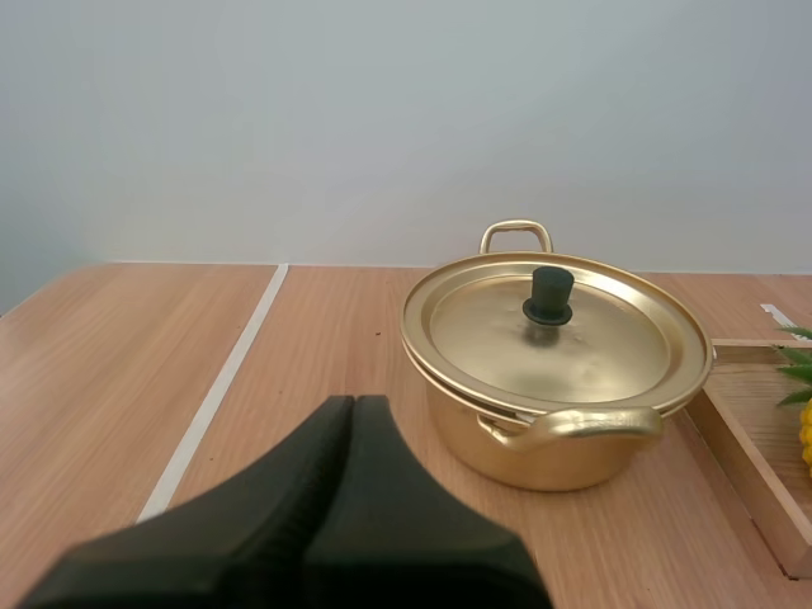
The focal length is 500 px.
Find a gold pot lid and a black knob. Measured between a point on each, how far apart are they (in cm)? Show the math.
Gold pot lid: at (500, 335), depth ≈ 27.3 cm
Black knob: at (546, 307), depth ≈ 27.7 cm
Offset in the image plane ≈ 3.0 cm
Depth offset = 27.7 - 27.3 = 0.4 cm
Distance = √(offset in the image plane² + depth offset²) = √(3.0² + 0.4²) = 3.0 cm
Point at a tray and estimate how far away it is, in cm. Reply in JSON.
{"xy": [751, 434], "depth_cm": 29.7}
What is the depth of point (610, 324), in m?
0.285
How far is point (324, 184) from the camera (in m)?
0.459
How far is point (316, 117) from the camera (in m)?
0.427
